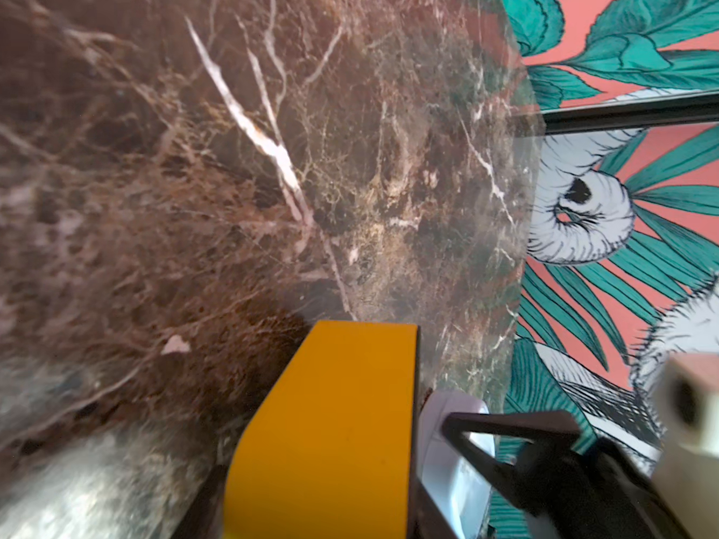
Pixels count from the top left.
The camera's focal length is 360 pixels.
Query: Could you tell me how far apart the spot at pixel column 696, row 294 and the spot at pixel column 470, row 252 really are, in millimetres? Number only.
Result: 476
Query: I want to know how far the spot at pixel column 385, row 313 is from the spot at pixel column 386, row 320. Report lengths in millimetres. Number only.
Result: 4
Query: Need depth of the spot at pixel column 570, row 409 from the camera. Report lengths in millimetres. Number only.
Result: 697
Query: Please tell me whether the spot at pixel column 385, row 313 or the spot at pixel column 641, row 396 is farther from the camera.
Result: spot at pixel column 641, row 396
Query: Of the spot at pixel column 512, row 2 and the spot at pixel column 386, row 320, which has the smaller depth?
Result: spot at pixel column 386, row 320
